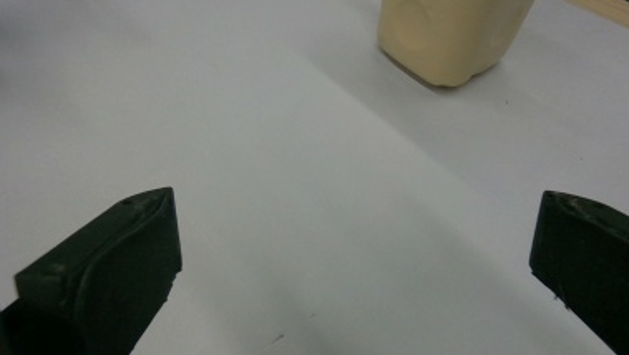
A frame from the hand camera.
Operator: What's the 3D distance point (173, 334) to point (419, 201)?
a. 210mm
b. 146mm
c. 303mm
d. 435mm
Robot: b. 146mm
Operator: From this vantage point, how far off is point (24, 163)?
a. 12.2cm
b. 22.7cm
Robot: b. 22.7cm
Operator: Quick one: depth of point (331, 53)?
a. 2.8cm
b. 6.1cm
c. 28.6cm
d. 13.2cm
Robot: c. 28.6cm
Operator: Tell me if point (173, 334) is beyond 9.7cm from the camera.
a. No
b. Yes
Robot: b. Yes
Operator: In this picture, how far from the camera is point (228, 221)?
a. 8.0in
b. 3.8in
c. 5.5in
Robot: a. 8.0in
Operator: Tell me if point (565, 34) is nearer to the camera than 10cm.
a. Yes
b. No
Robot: b. No
